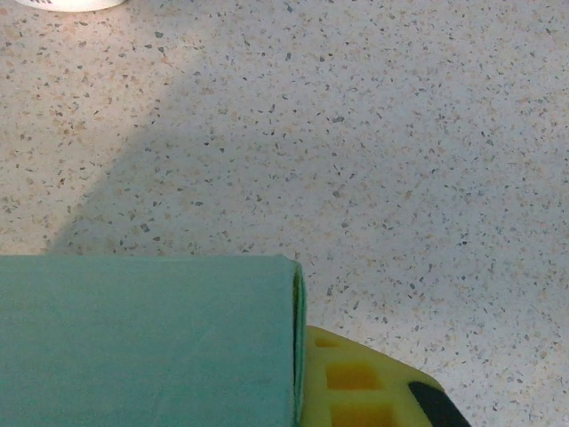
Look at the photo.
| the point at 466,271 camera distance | 20.0 cm |
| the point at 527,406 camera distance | 19.4 cm |
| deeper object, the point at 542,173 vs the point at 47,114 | The point at 542,173 |
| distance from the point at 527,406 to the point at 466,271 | 8.1 cm |
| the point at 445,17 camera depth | 23.0 cm |
